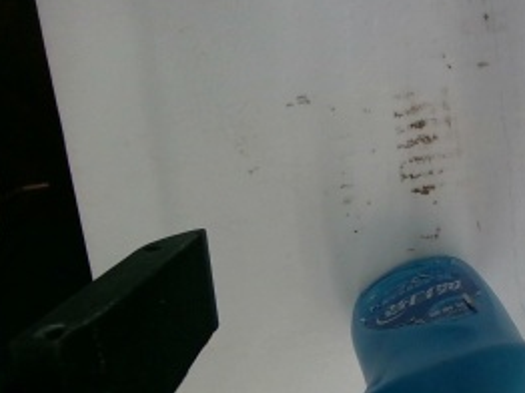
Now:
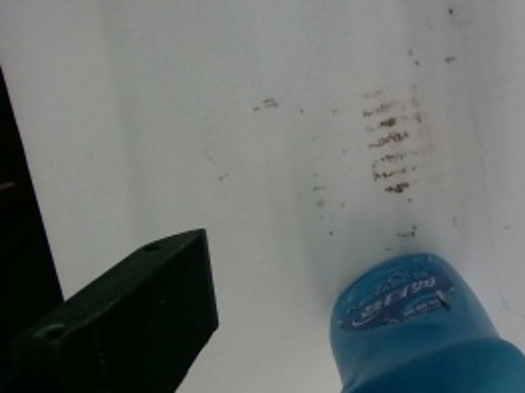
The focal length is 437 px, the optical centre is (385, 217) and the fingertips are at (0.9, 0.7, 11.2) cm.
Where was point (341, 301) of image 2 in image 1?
[363, 299]
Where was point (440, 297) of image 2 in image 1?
[467, 300]
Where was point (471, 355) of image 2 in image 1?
[500, 359]
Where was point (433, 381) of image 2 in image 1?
[462, 384]
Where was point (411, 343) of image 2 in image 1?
[438, 344]
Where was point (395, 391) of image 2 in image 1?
[423, 392]
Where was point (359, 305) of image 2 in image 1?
[383, 304]
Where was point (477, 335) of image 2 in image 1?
[505, 339]
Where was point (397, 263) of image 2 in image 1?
[421, 264]
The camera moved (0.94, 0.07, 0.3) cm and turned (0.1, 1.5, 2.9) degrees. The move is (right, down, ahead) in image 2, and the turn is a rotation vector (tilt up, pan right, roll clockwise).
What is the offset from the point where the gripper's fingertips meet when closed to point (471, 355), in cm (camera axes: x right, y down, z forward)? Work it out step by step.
Match in image 1: (500, 359)
Lens distortion: small
Corrected for the turn = (500, 359) rotated by (-0.1, -1.5, -2.9) degrees = (495, 353)
Parallax in x = 495 - 471 = 24 px
Pixels from centre = 495 - 385 = 110 px
Depth = (focal length * move right - pixels from centre * move ahead) / parallax = (437 * 0.94 - 110 * 0.3) / 24 = (410.78 - 33) / 24 = 377.78 / 24 = 15.7 cm
Right of the camera = (x - centre x) * depth / focal length = (471 - 385) * 15.7 / 437 = 3.1 cm
Down from the camera = (y - centre y) * depth / focal length = (355 - 217) * 15.7 / 437 = 5.0 cm
Offset = (right, down, depth) - fingertips = (3.1, 5.0, 15.7) - (0.9, 0.7, 11.2) = (2.2, 4.3, 4.5) cm
Is that point where the fingertips would close? no
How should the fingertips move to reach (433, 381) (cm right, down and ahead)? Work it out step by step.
Match in image 1: (462, 384)
Lens distortion: small
Corrected for the turn = (462, 384) rotated by (-0.1, -1.5, -2.9) degrees = (459, 380)
Parallax in x = 459 - 433 = 26 px
Pixels from centre = 459 - 385 = 74 px
Depth = (focal length * move right - pixels from centre * move ahead) / parallax = (437 * 0.94 - 74 * 0.3) / 26 = (410.78 - 22.2) / 26 = 388.58 / 26 = 14.9 cm
Right of the camera = (x - centre x) * depth / focal length = (433 - 385) * 14.9 / 437 = 1.6 cm
Down from the camera = (y - centre y) * depth / focal length = (381 - 217) * 14.9 / 437 = 5.6 cm
Offset = (right, down, depth) - fingertips = (1.6, 5.6, 14.9) - (0.9, 0.7, 11.2) = (0.7, 4.9, 3.7) cm
Is that point where the fingertips would close? no
